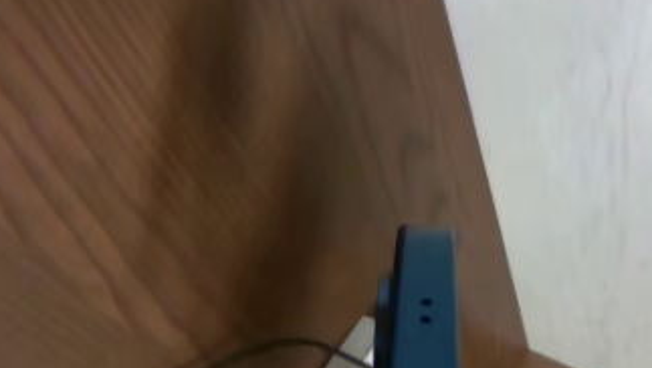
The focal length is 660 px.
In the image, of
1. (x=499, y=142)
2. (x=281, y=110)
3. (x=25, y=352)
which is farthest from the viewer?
(x=499, y=142)

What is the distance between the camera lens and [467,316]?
77.5 centimetres

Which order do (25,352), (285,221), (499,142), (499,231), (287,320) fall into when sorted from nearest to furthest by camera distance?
(25,352)
(285,221)
(287,320)
(499,142)
(499,231)

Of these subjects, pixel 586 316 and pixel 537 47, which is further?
pixel 586 316

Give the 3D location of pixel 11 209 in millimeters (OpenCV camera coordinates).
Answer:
(-151, 13, 340)

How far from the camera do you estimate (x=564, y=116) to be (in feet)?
1.815

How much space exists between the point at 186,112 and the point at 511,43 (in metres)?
0.279

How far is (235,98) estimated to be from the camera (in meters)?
0.420

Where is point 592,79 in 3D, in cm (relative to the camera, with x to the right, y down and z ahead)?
(21.1, -8.3, 50.1)

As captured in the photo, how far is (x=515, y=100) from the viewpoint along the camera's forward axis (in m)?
0.581

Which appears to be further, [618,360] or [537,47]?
[618,360]

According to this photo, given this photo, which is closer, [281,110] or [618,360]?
[281,110]

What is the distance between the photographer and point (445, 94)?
0.591 meters

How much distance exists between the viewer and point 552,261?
2.449 ft

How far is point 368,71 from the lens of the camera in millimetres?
506

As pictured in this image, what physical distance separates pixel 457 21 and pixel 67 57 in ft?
1.083

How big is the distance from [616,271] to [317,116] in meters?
0.399

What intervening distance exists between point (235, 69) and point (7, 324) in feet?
0.612

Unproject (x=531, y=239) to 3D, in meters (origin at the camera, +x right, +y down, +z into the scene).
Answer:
(0.240, 0.064, 0.738)

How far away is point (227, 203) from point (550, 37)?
0.276 meters

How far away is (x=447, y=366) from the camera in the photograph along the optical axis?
0.080m

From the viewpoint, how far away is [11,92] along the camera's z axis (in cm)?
32.3

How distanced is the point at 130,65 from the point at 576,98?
35.0 centimetres
